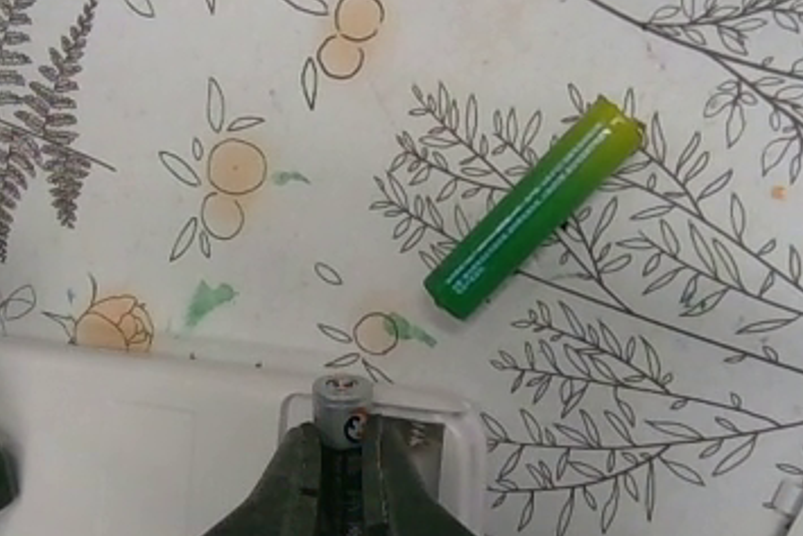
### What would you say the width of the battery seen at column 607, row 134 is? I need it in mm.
10 mm

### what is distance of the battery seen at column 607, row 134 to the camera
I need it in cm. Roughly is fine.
14 cm

